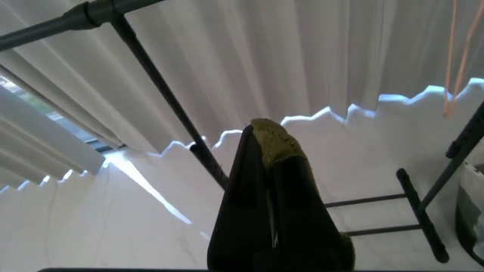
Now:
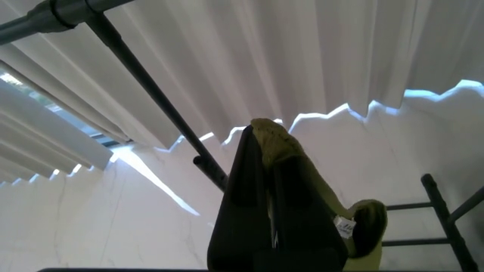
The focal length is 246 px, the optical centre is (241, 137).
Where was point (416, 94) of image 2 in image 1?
[390, 98]
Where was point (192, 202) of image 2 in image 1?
[185, 202]
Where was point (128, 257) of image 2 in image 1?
[122, 257]
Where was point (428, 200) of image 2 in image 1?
[402, 191]
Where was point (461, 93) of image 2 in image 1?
[429, 97]
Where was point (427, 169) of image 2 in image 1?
[400, 164]
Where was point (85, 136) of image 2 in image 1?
[80, 141]
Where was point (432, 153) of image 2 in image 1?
[405, 149]
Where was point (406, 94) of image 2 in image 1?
[381, 98]
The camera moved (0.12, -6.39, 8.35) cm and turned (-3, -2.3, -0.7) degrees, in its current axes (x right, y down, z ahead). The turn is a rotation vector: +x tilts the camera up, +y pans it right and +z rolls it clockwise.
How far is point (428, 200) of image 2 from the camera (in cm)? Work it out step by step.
In image 1: (402, 191)
Lens distortion: small
With the camera's turn undone = (402, 191) rotated by (3, 2.3, 0.7) degrees = (414, 181)
Parallax in y = 181 - 200 = -19 px
Pixels from centre = 181 - 137 = 44 px
Depth = (focal length * move down - pixels from centre * move ahead) / parallax = (246 * (-6.39) - 44 * 8.35) / (-19) = (-1571.94 - 367.4) / (-19) = -1939.34 / (-19) = 102.1 cm
